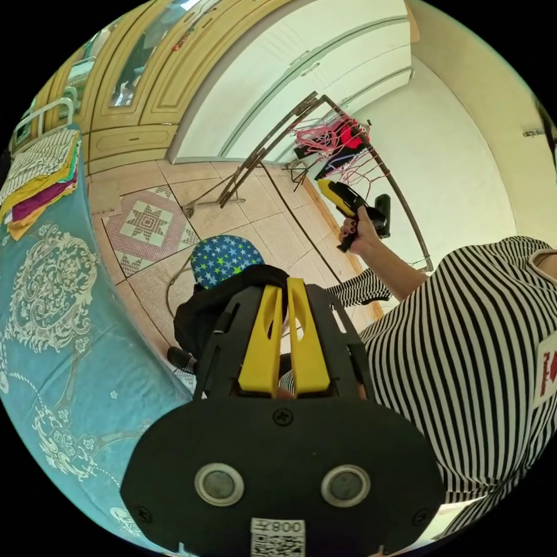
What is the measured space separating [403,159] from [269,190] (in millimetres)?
2489

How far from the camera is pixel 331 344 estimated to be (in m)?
0.076

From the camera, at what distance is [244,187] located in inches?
84.42

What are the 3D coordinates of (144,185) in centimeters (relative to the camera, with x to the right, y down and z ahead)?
(-121.0, -83.8, 118.3)

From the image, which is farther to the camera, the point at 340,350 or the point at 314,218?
the point at 314,218

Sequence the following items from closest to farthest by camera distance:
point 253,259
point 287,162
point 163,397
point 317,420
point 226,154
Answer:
1. point 317,420
2. point 163,397
3. point 253,259
4. point 226,154
5. point 287,162

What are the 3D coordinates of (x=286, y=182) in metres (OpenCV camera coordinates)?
(0.129, -1.785, 2.987)

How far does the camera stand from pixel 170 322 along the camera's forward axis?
3.551 feet

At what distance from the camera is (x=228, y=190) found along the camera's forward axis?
1.607m

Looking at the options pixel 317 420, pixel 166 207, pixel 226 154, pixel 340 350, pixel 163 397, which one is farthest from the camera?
pixel 226 154

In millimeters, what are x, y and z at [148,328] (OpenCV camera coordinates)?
(-872, 324, 959)

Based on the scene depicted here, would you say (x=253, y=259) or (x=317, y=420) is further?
(x=253, y=259)

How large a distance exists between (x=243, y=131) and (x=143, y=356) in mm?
2274

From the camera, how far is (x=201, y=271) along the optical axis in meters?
0.734

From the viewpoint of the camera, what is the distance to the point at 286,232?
2.449m

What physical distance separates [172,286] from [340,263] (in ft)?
9.923

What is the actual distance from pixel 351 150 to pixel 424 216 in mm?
1806

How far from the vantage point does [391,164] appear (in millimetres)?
2373

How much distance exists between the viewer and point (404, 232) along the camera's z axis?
9.270 feet

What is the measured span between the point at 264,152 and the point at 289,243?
4.425 feet

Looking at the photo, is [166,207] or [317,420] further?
[166,207]

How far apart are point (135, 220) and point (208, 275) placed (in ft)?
3.252

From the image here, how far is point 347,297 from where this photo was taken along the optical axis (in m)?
1.278
